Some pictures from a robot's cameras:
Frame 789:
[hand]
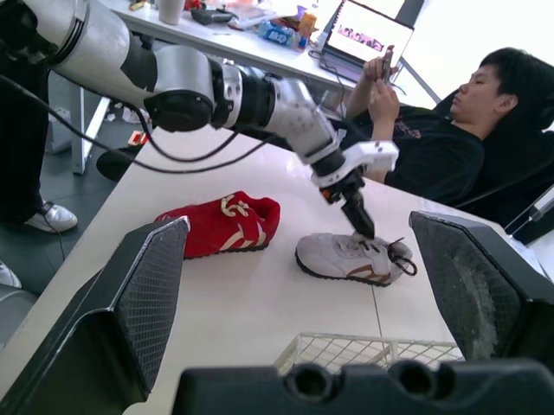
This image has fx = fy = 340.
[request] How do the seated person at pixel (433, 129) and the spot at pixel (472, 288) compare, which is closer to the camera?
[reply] The spot at pixel (472, 288), I think.
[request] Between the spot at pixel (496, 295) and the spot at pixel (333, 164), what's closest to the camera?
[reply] The spot at pixel (496, 295) is nearer.
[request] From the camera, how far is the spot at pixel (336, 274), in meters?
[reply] The camera is 0.457 m from the spot at pixel (336, 274).
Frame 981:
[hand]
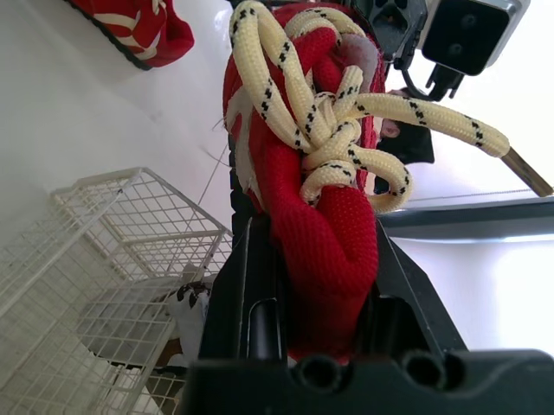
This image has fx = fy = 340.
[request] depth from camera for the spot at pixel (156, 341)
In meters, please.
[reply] Roughly 0.190 m from the viewpoint.
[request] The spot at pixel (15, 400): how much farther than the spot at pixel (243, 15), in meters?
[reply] 0.188 m, approximately.
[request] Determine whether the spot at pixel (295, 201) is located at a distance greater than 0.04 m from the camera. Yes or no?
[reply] Yes
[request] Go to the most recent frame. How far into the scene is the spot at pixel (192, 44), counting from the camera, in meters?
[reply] Looks like 0.378 m.
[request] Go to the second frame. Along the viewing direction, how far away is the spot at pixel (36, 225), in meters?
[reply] Close to 0.269 m.
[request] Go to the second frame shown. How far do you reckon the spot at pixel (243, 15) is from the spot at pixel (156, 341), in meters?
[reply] About 0.180 m apart.
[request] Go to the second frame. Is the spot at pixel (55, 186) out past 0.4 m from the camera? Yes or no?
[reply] No
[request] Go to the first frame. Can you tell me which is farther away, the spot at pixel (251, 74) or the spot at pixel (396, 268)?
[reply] The spot at pixel (396, 268), by depth.
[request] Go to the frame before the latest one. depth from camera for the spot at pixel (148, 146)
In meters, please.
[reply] I'd say 0.539 m.
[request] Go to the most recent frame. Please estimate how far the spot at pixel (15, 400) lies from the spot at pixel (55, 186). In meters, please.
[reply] Just about 0.165 m.
